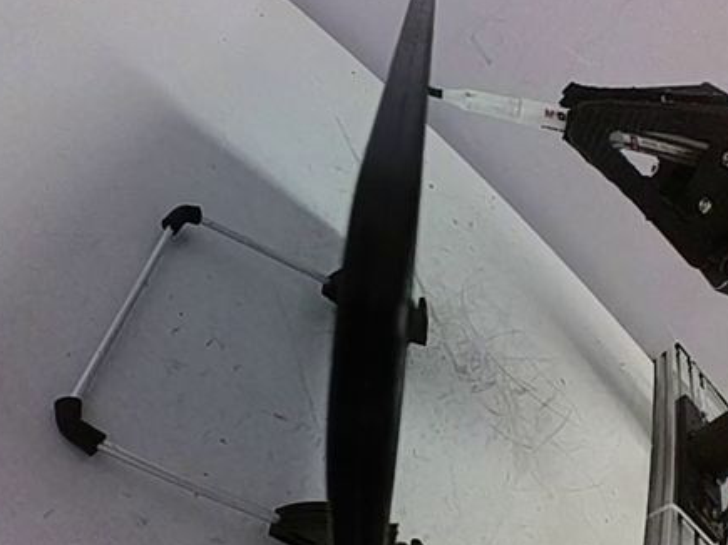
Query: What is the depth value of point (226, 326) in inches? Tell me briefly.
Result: In camera coordinates, point (226, 326) has a depth of 11.5 inches.
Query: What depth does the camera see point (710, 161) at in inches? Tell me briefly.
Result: Point (710, 161) appears at a camera distance of 7.4 inches.
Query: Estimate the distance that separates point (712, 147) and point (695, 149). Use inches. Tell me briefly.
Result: Measured point to point, point (712, 147) and point (695, 149) are 0.3 inches apart.
